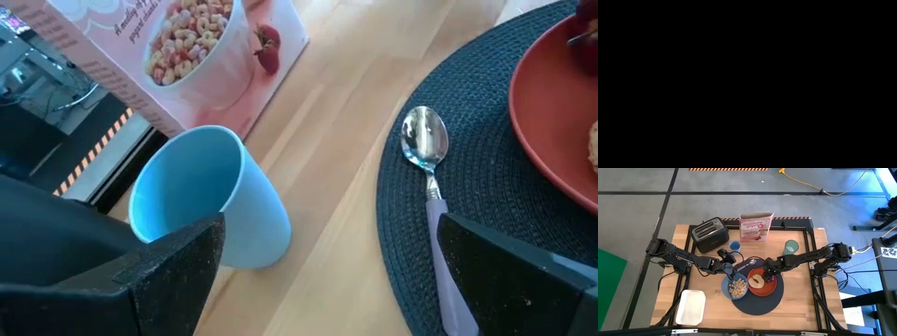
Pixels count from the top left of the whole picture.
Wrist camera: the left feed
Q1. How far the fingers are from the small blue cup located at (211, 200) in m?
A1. Looks like 0.135 meters.

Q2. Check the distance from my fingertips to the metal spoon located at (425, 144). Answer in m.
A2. That's about 0.151 meters.

